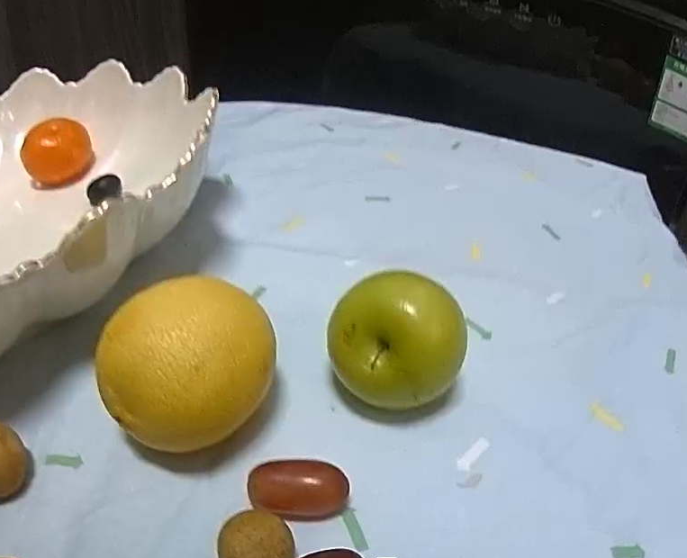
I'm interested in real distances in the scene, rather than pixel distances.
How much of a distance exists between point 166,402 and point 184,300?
0.104 feet

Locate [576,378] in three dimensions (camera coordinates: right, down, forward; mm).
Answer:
(95, 36, 210)

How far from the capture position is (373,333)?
177mm

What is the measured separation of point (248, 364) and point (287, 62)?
52.1 cm

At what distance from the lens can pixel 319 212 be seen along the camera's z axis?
0.995ft

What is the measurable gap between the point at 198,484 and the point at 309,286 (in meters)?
0.11

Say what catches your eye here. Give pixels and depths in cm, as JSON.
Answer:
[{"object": "small tan round fruit", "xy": [257, 548], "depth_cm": 12.9}]

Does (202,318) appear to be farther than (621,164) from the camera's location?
No

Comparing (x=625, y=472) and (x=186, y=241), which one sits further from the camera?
(x=186, y=241)

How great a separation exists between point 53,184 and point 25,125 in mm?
63

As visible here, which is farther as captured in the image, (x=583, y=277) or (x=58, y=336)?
(x=583, y=277)

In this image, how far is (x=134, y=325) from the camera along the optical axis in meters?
0.16

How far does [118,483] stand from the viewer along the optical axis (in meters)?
0.16

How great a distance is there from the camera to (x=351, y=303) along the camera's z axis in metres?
0.18

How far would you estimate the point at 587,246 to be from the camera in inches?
11.78

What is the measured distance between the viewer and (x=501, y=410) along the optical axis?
0.19 metres

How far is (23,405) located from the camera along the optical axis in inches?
7.23

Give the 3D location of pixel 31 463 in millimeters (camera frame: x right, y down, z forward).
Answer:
(-108, 59, 162)
